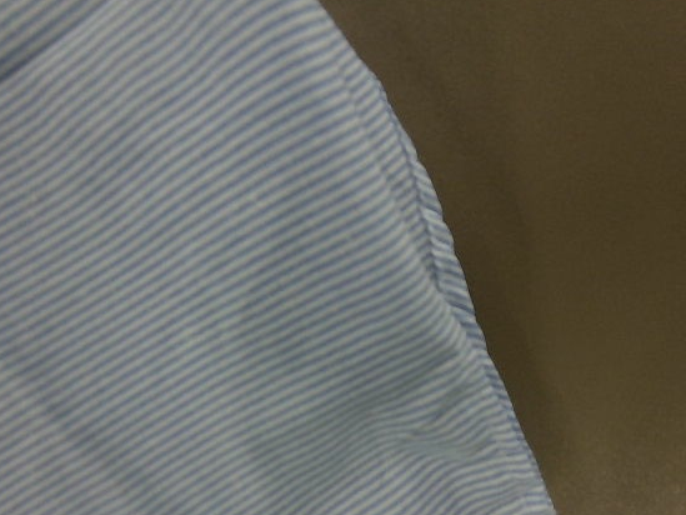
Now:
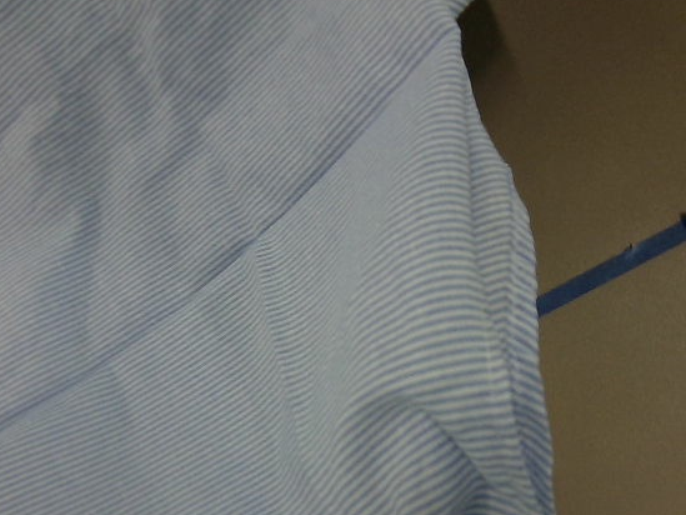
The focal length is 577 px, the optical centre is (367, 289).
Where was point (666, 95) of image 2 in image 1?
[683, 339]
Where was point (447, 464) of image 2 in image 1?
out of view
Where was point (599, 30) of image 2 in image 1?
[580, 238]
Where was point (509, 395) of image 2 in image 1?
out of view
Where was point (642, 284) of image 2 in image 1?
out of view
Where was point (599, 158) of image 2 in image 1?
[588, 434]
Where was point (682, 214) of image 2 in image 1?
out of view
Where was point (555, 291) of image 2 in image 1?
out of view
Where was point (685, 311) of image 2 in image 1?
out of view
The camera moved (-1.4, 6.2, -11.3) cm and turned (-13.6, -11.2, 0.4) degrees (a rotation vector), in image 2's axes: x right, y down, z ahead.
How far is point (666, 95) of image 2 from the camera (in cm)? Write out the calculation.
Same point in image 1: (683, 339)
Lens distortion: small
Without the rotation = (683, 339) rotated by (13.6, 11.2, -0.4) degrees = (854, 195)
Parallax in x = 854 - 666 = 188 px
Pixels from centre = 854 - 367 = 487 px
Depth = (focal length * move right - pixels from centre * move ahead) / parallax = (577 * (-1.4) - 487 * (-11.3)) / 188 = (-807.8 - (-5503.1)) / 188 = 4695.3 / 188 = 25.0 cm
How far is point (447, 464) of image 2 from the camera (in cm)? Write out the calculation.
Same point in image 1: out of view, so can't triangulate
Depth by eye: about 15.9 cm
